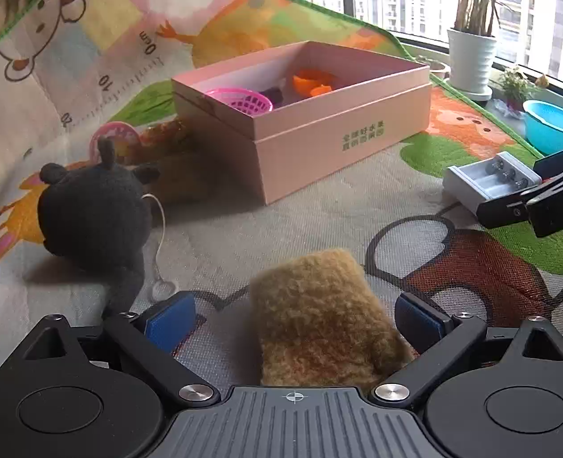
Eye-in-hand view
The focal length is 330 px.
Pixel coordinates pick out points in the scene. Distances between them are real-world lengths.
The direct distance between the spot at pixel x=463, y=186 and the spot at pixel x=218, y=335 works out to 190 mm.
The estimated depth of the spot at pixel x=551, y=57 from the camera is 1335 mm.
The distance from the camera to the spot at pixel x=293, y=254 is 207 mm.
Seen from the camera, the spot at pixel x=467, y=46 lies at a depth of 1394 mm.
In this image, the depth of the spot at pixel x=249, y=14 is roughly 491 mm.
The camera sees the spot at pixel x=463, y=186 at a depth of 213 mm.
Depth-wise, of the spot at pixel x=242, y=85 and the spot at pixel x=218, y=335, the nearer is the spot at pixel x=218, y=335.
